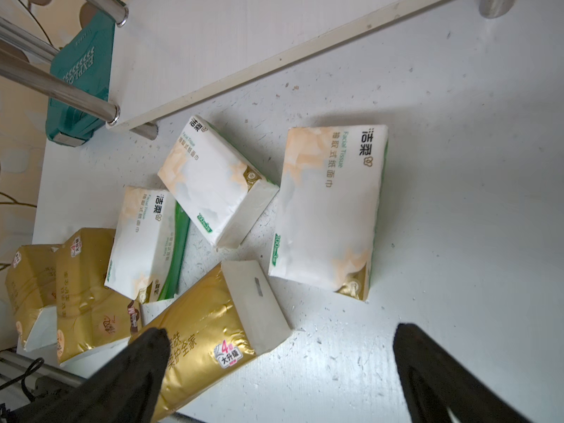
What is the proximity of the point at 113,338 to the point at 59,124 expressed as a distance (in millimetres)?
386

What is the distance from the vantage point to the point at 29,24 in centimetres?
51.5

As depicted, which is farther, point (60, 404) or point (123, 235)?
point (123, 235)

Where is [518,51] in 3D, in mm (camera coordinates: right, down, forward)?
(206, -131, 211)

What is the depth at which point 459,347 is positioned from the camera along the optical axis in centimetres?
20.3

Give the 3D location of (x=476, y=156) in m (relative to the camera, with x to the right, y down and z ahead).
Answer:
(0.171, -0.045, 0.214)

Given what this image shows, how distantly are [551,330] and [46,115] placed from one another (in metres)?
1.086

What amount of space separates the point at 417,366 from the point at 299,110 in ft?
0.875

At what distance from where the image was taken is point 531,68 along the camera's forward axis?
0.206 meters

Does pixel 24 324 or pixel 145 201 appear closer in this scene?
pixel 145 201

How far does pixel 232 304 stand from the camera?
8.51 inches

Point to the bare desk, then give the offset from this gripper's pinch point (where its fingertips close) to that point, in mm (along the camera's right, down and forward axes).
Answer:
(500,219), offset (184, -43, 107)

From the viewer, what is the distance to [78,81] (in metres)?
0.422

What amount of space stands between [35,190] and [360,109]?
86.2 centimetres

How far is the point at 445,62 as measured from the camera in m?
0.232

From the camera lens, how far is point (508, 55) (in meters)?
0.213

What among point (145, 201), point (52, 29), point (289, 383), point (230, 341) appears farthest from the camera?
point (52, 29)

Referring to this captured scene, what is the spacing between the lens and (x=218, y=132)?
321mm
